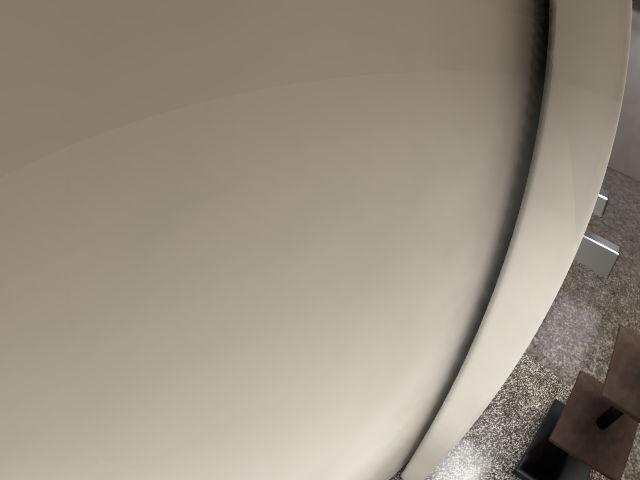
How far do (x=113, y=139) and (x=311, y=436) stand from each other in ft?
1.041

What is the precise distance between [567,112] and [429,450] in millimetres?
1007

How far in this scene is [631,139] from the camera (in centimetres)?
332.0

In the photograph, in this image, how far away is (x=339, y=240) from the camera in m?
0.185

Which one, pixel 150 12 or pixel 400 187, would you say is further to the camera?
pixel 400 187

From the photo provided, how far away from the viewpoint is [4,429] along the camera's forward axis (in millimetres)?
82

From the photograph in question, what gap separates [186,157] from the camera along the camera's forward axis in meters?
0.108

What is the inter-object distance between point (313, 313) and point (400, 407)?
0.398 metres

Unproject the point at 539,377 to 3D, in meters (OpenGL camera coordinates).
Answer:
(1.266, -0.793, -1.464)

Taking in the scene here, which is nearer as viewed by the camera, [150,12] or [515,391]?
[150,12]

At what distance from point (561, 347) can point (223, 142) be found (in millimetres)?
2269

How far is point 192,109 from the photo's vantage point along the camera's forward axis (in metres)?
0.101

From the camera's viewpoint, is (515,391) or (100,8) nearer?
(100,8)

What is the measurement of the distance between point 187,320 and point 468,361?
60.3 cm

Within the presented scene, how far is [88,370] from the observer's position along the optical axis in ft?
0.358

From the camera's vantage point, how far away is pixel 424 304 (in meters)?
0.327

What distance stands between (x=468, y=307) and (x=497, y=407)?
137.0cm

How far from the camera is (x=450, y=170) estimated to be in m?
0.243

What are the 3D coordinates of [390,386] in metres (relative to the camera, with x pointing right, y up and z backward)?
(0.091, -0.188, -0.383)

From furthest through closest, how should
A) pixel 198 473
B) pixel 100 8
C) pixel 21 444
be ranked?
pixel 198 473, pixel 21 444, pixel 100 8

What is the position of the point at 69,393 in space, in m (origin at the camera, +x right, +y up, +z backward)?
(-0.113, -0.069, -0.105)

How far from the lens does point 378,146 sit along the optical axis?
0.174 m

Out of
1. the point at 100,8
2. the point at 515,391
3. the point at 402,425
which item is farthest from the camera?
the point at 515,391
